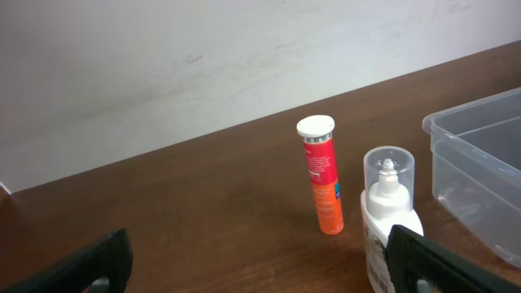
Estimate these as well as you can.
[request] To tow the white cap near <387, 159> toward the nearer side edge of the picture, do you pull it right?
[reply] yes
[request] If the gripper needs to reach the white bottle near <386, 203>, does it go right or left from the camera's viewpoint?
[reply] right
